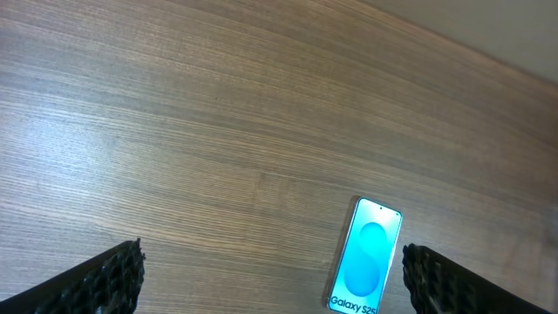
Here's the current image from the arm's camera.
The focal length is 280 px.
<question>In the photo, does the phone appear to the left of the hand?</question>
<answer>Nope.</answer>
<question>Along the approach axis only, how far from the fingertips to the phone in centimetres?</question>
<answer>21.4 centimeters.</answer>
